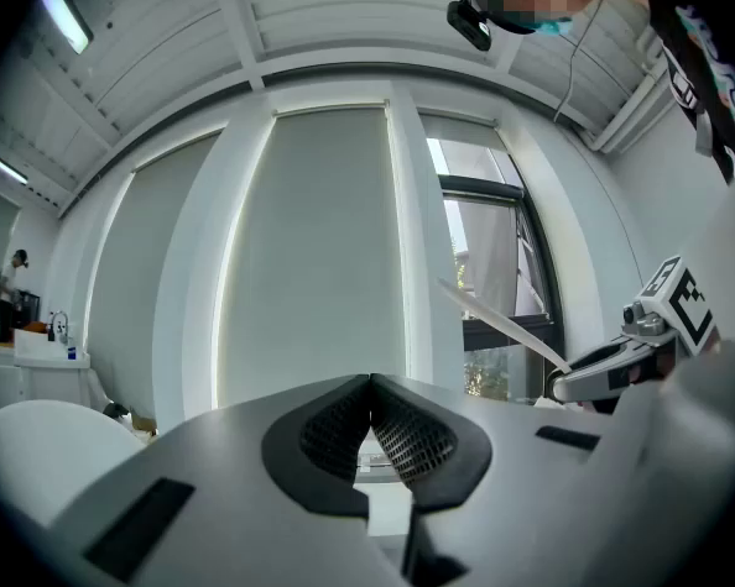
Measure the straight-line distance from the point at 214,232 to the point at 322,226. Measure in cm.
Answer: About 51 cm.
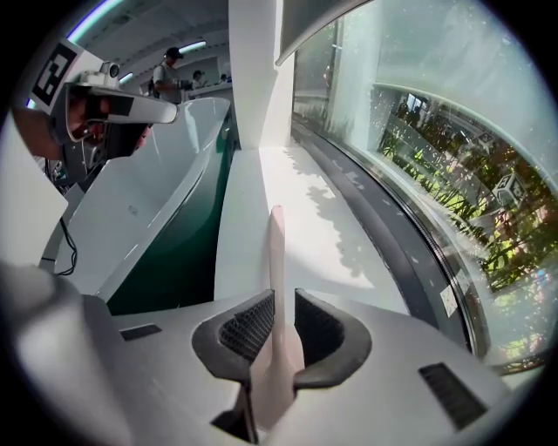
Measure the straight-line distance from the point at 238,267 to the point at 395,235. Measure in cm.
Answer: About 25 cm.
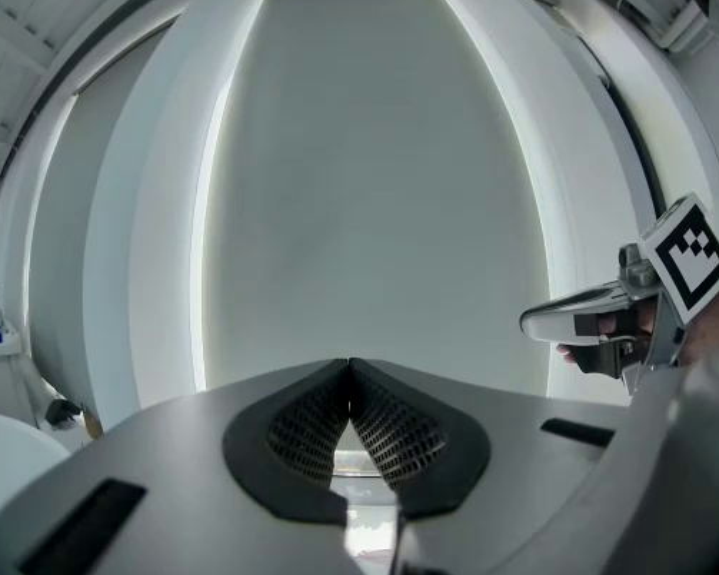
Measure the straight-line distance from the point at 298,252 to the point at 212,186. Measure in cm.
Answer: About 29 cm.
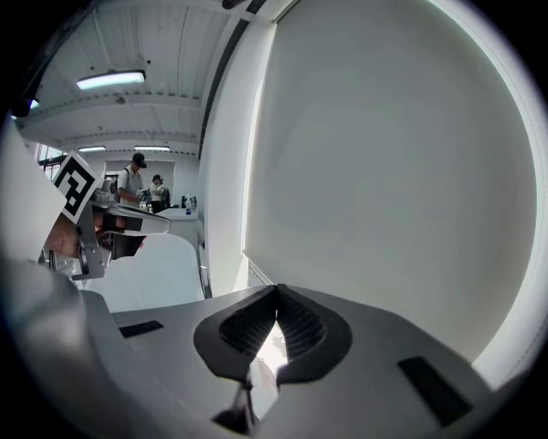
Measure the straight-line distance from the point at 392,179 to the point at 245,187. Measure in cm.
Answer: About 56 cm.
